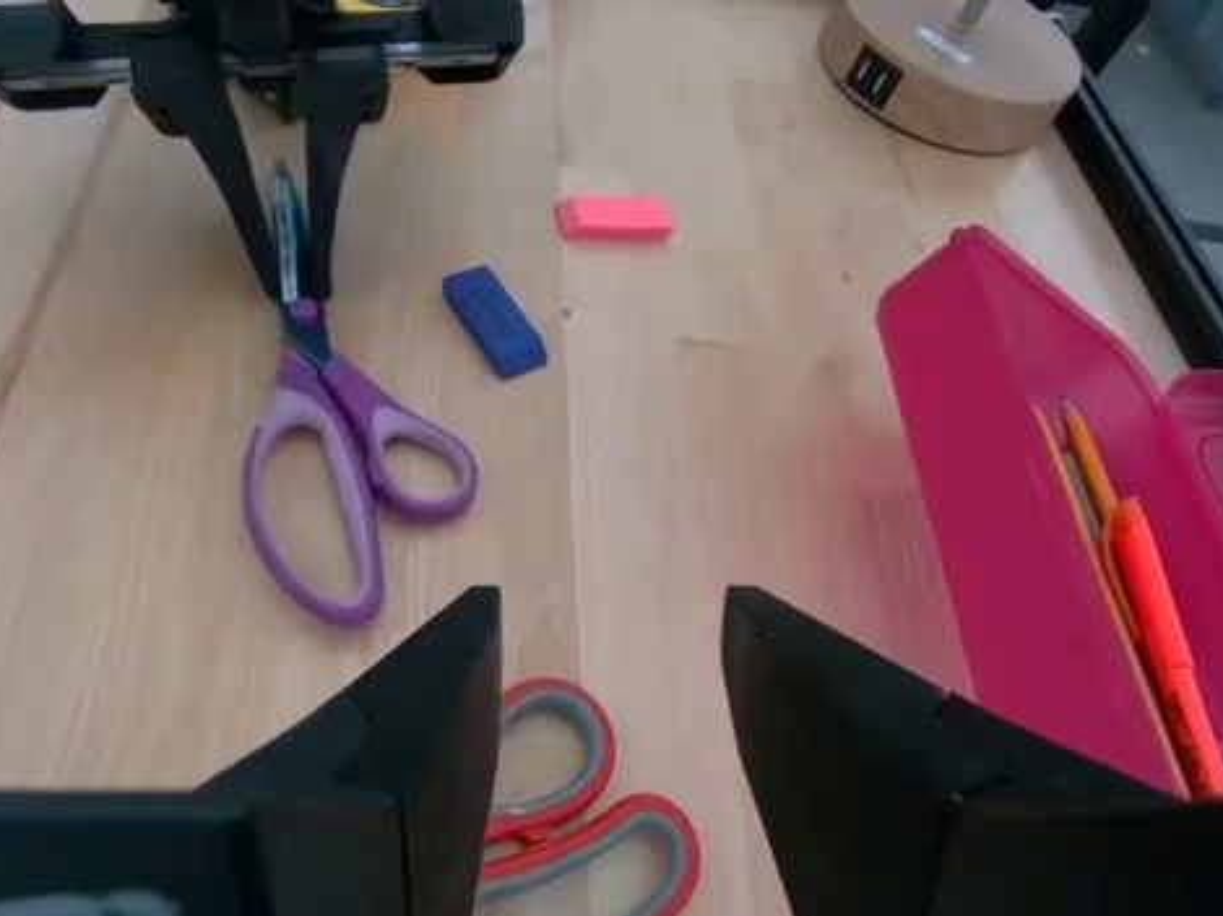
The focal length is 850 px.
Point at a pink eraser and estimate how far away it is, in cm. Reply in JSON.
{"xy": [597, 217], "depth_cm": 36.2}
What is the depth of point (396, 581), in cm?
26.2
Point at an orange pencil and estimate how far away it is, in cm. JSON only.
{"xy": [1164, 651], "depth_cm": 27.3}
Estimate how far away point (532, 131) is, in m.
0.396
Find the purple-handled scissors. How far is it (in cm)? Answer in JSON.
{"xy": [331, 402], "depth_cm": 28.6}
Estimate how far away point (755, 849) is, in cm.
23.7
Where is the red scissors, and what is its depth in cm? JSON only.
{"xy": [563, 847], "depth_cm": 21.9}
